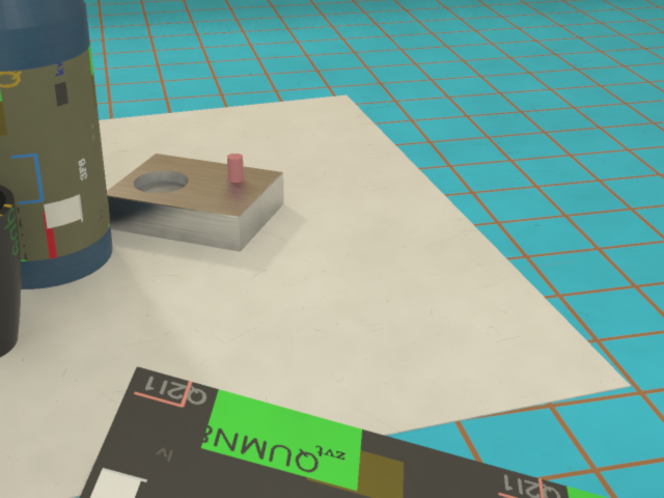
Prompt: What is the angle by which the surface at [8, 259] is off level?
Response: 86°

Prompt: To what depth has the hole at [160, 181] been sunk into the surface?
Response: 6 mm

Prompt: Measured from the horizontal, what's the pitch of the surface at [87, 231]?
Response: 90°

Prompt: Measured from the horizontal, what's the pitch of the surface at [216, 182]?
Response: 0°

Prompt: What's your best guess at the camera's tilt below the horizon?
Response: 28°

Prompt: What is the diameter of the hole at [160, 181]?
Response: 29 mm

